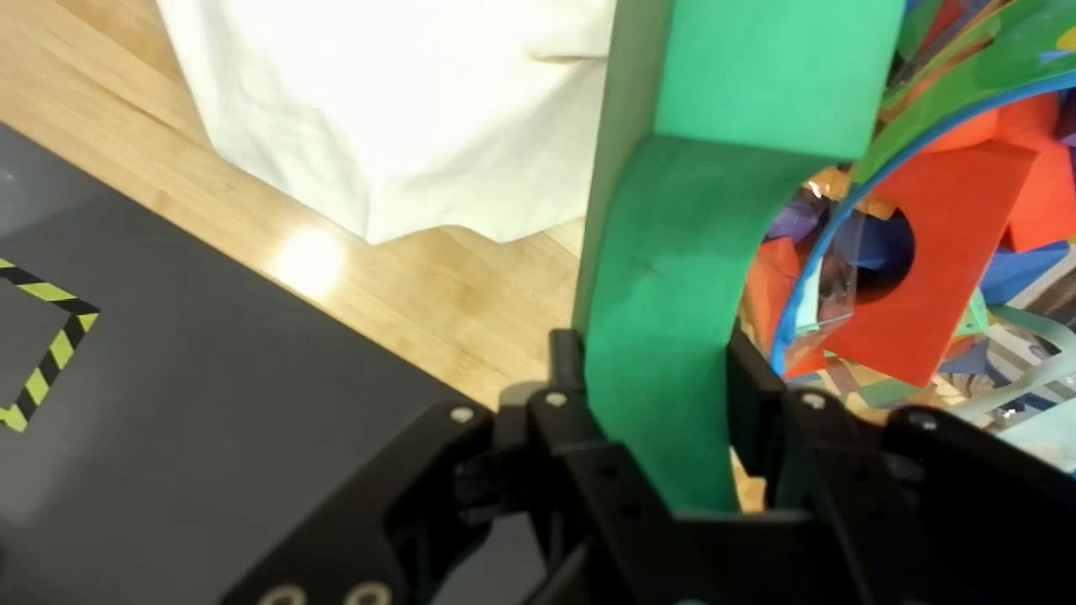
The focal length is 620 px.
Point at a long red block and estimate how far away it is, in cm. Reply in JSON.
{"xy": [954, 190], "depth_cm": 37.7}
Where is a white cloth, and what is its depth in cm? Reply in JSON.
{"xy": [405, 107], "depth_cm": 41.2}
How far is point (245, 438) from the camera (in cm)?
179.8
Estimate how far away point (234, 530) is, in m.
1.957
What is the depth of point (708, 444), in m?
0.156
